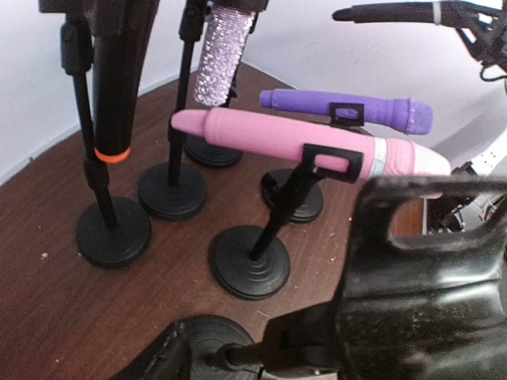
[request] To guard the black microphone at column 120, row 51 against a sideways collision with the pink microphone at column 275, row 136, on which side of the black microphone at column 120, row 51 should a bumper go, left or right?
(1) left (2) right
[reply] 2
[request] The black stand at column 113, row 233 would fall on which page of a book spread, left or right, if the image is printed mirrored?
(1) left (2) right
[reply] 2
[request] If I want to set a napkin beside the black microphone at column 120, row 51 on the side away from the pink microphone at column 275, row 136, which side of the black microphone at column 120, row 51 is that in the image, left or right?
(1) right (2) left
[reply] 2
[request] Is it false that the black stand at column 113, row 233 sits left of the photo's centre?
(1) yes (2) no
[reply] 2
